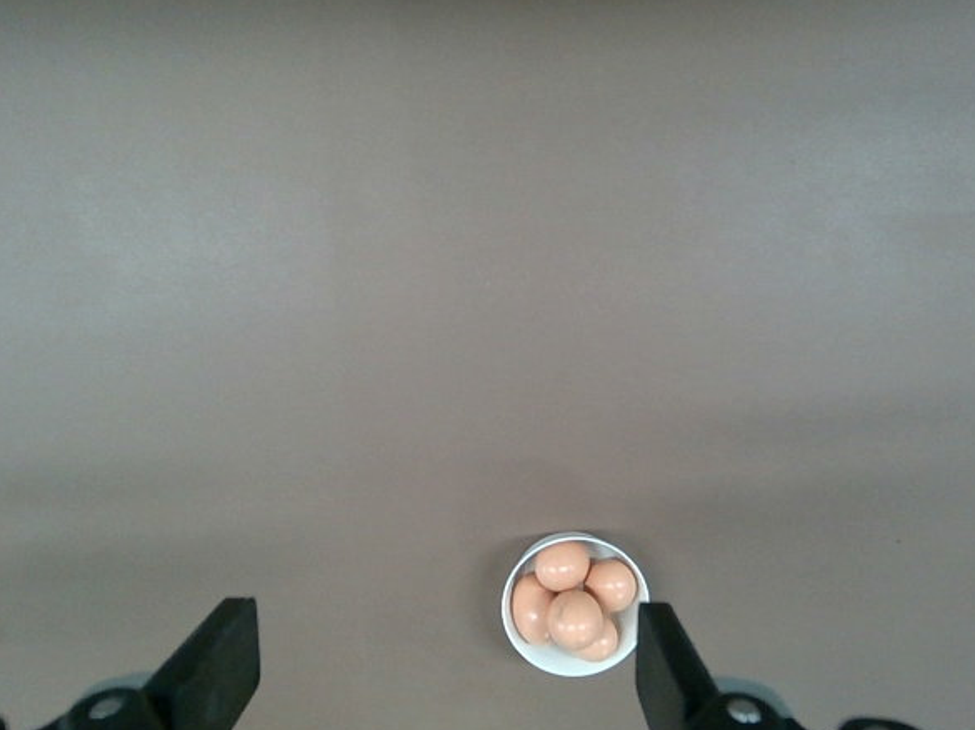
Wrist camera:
With respect to the brown egg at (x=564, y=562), the fingertips show up on the left side of the frame.
The position of the brown egg at (x=564, y=562), relative to the bowl at (x=555, y=660) in the camera's left/right, up/down and forward/back directions, is 0.00 m to the right, 0.09 m up and 0.02 m back.
